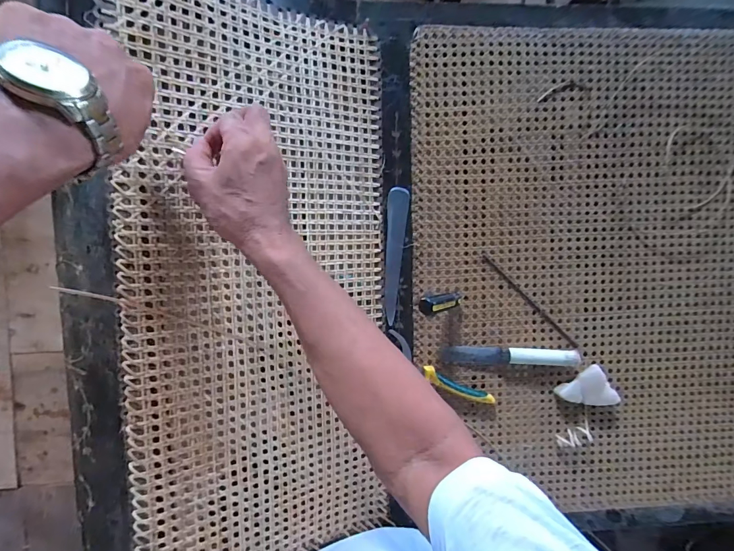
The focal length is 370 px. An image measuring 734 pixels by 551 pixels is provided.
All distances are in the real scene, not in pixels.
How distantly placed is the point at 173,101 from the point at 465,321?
43.8 centimetres

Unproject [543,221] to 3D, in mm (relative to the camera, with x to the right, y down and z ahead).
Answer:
(248, -75, 517)

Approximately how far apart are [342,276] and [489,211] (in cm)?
22.3

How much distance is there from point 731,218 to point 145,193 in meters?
0.759

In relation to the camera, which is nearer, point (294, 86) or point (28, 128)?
point (28, 128)

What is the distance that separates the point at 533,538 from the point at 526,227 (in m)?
0.394

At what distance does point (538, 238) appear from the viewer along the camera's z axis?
0.516m

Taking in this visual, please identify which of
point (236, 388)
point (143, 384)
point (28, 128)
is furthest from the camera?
point (236, 388)

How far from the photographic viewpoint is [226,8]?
0.398 meters

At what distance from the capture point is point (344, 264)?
1.585 ft

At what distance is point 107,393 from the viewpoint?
0.363m

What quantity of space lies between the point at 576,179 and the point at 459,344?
0.282 metres

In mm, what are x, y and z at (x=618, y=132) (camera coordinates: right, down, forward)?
(350, -200, 514)

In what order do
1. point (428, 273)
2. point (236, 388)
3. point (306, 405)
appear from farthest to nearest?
point (428, 273) > point (306, 405) > point (236, 388)

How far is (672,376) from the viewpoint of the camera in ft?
1.747

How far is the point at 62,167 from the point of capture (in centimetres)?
19.9

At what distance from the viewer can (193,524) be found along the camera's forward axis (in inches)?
15.71

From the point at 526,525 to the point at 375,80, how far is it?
0.498 meters

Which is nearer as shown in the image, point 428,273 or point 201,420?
point 201,420

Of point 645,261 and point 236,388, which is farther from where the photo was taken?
point 645,261

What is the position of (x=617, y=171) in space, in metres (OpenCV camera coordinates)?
(0.352, -0.146, 0.518)

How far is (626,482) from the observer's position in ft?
1.771

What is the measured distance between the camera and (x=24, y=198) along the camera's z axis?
0.192 meters
